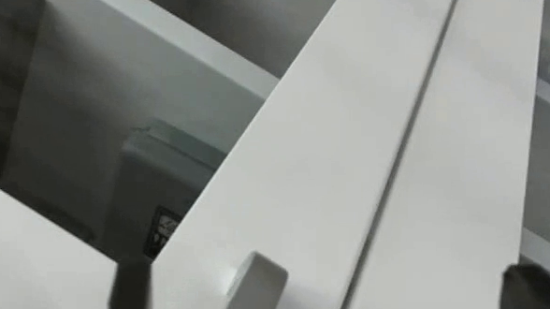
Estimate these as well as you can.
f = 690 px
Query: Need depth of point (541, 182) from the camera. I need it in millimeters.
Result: 628 mm
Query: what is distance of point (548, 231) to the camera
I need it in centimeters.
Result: 64.8 cm
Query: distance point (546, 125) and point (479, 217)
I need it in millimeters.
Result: 320 mm
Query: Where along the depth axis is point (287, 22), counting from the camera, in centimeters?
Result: 60.5 cm
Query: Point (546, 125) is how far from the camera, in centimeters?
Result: 60.3 cm
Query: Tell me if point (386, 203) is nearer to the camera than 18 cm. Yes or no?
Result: No
